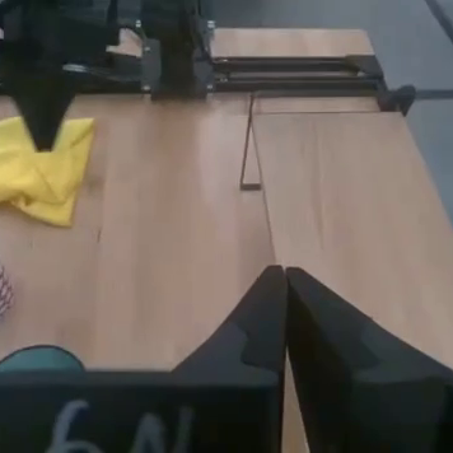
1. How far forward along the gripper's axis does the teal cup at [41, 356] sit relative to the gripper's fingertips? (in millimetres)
170 millimetres
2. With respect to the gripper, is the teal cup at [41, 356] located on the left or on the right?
left
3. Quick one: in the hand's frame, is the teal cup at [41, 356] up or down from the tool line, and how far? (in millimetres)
157 millimetres down
